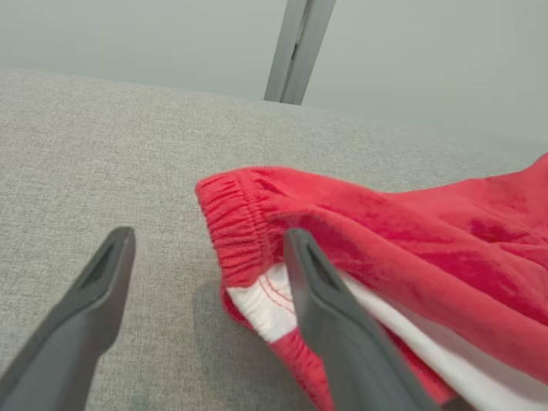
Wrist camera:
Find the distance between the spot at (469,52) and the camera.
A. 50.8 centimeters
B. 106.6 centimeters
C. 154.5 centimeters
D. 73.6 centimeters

D

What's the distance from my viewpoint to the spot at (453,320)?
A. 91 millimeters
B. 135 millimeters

B

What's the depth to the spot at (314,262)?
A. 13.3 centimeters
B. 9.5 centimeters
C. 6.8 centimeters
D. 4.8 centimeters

B

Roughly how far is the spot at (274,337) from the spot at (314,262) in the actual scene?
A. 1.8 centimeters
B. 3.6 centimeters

B

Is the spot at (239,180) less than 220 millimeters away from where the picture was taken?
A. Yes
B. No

A

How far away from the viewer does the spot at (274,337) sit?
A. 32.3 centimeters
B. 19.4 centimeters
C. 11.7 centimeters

C

